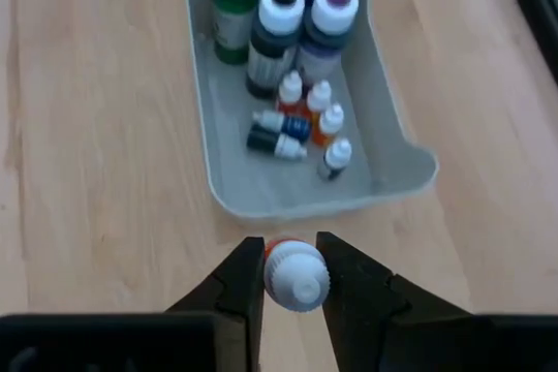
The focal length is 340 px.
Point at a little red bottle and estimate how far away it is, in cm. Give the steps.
Position in the image: (297, 278)
Endpoints: (297, 240), (297, 311)
Apparent span = 311 - 240 = 71 px
Real span: about 1.9 cm
Depth = focal length * real span / apparent span = 340 * 1.9 / 71 = 9.1 cm
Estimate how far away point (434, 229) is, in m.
0.275
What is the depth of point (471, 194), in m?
0.286
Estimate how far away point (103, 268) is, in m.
0.247
